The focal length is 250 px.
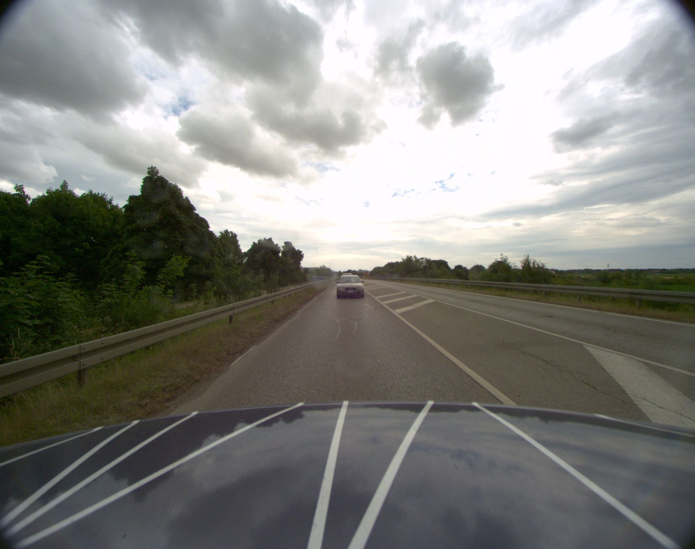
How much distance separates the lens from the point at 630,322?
23.6 ft

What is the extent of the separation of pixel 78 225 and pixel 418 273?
41.7 m

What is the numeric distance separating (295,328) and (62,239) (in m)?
18.4

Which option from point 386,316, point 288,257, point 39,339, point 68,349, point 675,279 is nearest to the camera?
point 39,339

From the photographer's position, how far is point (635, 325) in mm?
6868

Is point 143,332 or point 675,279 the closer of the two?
point 143,332

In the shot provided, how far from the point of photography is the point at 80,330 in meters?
4.97

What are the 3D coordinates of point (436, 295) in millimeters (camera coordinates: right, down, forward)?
(5860, 1392, 16538)

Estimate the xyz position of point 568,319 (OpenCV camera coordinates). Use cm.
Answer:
(687, 140, 784)

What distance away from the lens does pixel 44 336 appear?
173 inches

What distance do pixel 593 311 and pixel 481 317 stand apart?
4073 millimetres

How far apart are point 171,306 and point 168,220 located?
7.18 m

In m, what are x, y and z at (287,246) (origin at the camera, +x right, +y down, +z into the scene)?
(-10.59, -4.99, 44.69)

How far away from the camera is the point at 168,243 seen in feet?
41.0

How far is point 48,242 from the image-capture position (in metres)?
15.0

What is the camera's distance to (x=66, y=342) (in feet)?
15.5

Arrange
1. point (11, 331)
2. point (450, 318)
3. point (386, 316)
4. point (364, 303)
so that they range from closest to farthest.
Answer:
1. point (11, 331)
2. point (450, 318)
3. point (386, 316)
4. point (364, 303)

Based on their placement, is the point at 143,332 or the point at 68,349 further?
the point at 143,332

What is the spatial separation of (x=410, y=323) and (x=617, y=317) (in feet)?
21.2

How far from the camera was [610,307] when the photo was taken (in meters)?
9.09

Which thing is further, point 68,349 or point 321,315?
point 321,315

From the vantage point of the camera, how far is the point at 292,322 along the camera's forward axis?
8881 millimetres

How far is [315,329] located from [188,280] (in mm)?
9791
